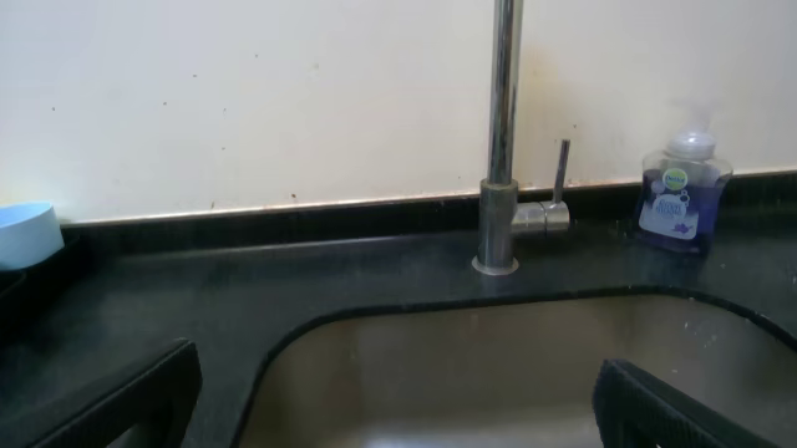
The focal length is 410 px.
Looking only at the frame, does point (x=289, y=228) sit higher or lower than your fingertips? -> higher
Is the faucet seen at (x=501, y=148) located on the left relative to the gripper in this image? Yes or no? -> no
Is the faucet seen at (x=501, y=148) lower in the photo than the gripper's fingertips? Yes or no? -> no
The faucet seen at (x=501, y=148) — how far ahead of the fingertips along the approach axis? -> 309 millimeters
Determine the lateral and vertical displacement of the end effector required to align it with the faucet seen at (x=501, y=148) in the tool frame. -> right 93 millimeters, down 41 millimeters
